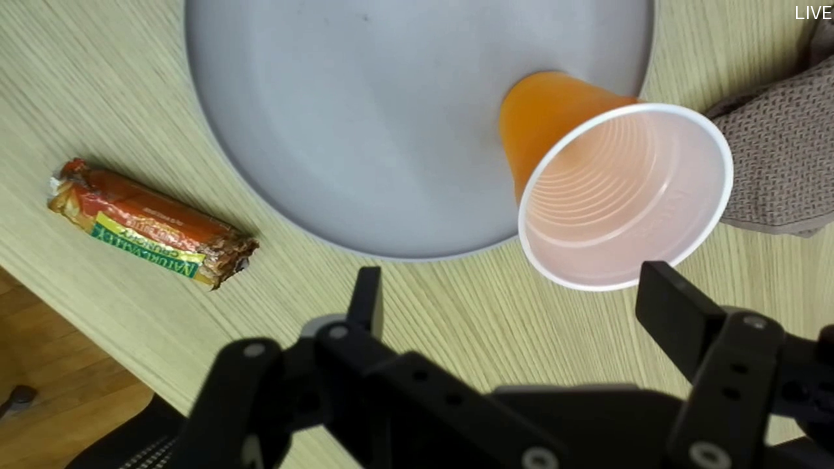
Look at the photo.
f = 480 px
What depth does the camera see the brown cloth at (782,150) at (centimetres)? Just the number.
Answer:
30.7
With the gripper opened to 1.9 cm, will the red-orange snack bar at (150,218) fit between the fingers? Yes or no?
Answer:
No.
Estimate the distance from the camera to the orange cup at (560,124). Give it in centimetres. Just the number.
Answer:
20.4
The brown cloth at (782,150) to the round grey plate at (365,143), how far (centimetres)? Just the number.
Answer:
26.8
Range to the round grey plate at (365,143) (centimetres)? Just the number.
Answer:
30.8
